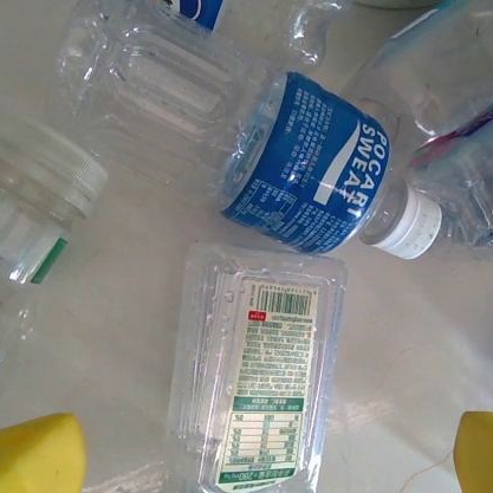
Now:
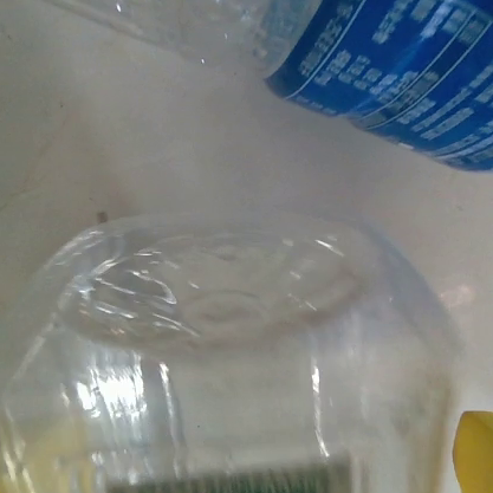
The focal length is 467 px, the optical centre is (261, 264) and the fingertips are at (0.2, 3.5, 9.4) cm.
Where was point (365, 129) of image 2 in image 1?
[262, 233]
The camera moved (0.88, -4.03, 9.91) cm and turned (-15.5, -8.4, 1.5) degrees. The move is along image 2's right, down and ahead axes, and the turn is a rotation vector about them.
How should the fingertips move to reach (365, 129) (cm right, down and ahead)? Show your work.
In image 1: (262, 233)
Lens distortion: small
Without the rotation = (262, 233) rotated by (15.5, 8.4, -1.5) degrees = (331, 98)
Shift in x = 331 − 365 = -34 px
Pixels from centre = 331 − 261 = 70 px
Depth = (focal length × move right − pixels from centre × move ahead) / shift = (467 × 0.88 − 70 × 9.91) / (-34) = (410.96 − 693.7) / (-34) = -282.74 / (-34) = 8.3 cm
Right of the camera = (x − centre x) × depth / focal length = (365 − 261) × 8.3 / 467 = 1.8 cm
Down from the camera = (y − centre y) × depth / focal length = (129 − 264) × 8.3 / 467 = -2.4 cm
From the fingertips = (right, down, depth) − fingertips = (1.8, -2.4, 8.3) − (0.2, 3.5, 9.4) = (1.6, -5.9, -1.1) cm
Between the fingers? no
